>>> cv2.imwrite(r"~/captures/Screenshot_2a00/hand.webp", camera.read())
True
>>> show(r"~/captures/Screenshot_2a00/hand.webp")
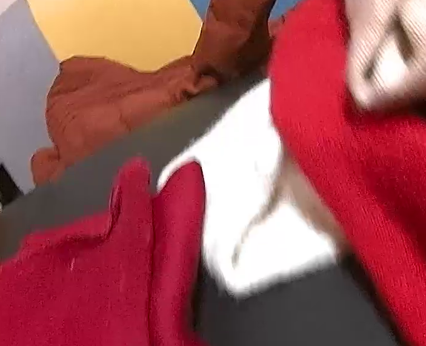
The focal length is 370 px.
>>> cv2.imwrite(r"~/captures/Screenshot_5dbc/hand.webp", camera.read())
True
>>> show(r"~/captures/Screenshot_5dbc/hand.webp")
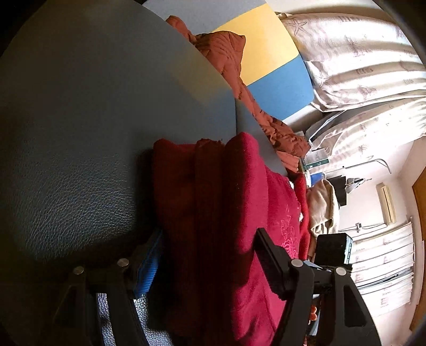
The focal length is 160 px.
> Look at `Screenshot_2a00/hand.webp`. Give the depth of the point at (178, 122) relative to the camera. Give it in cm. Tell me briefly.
Estimated at 41.3 cm.
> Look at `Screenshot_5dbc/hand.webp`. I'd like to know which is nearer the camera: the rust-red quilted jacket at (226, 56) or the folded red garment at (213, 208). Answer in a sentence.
Pretty sure it's the folded red garment.
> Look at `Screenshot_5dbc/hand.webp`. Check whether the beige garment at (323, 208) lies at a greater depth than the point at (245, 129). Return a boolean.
true
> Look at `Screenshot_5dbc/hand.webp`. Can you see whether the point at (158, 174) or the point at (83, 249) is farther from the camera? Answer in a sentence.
The point at (158, 174) is the farther one.
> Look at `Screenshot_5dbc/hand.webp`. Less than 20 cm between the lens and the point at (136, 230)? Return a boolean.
true
